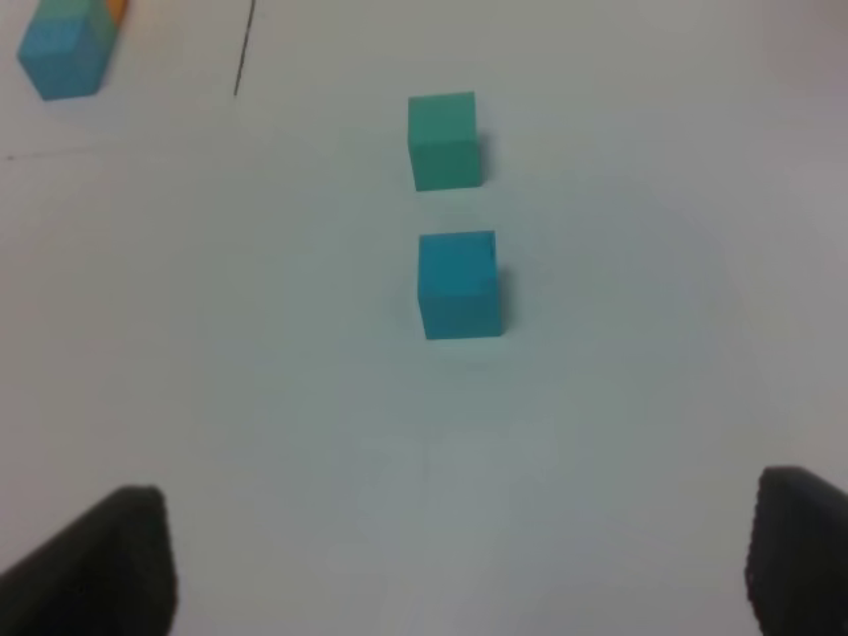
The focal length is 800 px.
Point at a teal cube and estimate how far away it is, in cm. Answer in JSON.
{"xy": [443, 139], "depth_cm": 43.7}
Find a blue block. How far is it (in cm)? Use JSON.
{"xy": [457, 264], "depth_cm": 38.2}
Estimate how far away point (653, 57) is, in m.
0.527
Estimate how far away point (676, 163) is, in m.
0.467
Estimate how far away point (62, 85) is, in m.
0.519
